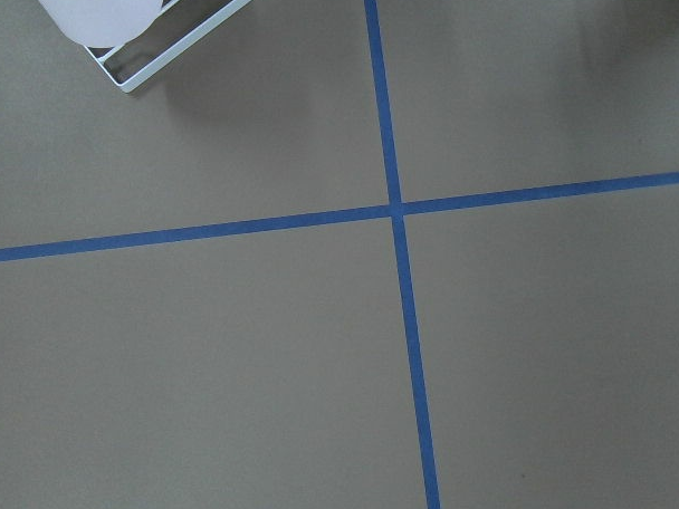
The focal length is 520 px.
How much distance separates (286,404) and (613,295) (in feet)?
0.902

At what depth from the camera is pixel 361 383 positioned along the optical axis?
410 millimetres

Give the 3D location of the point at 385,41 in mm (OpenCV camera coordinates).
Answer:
(38, -174, 425)

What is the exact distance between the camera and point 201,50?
0.424 meters

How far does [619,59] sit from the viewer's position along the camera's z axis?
425 mm

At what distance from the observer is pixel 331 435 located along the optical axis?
0.407 m

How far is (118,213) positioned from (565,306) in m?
0.364

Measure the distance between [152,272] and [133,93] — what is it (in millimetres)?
147

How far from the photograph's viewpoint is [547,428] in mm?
408

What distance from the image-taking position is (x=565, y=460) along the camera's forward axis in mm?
407

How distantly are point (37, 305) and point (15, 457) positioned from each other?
119 millimetres

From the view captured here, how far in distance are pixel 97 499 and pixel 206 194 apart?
0.252 metres

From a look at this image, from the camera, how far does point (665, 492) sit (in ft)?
1.331

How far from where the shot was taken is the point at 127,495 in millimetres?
404

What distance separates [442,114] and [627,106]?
152mm

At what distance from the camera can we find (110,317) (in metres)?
0.412

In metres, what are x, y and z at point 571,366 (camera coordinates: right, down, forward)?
(0.184, 0.089, 0.411)

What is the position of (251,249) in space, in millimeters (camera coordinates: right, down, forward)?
(-70, -4, 415)
